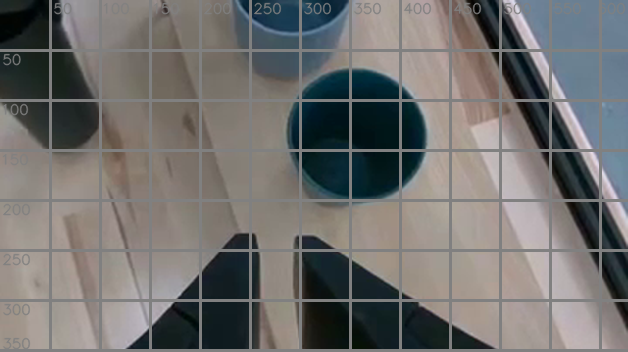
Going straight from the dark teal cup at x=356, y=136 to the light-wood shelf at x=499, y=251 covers 13.6 cm.
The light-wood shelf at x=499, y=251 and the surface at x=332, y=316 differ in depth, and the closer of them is the surface at x=332, y=316.
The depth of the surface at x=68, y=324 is 44.5 cm.
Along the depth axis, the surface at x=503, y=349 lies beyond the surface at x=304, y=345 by 32.9 cm.
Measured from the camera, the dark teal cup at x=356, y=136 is 43.9 cm away.
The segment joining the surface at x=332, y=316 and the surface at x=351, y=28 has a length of 41.6 cm.
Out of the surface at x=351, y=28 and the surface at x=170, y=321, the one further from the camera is the surface at x=351, y=28.
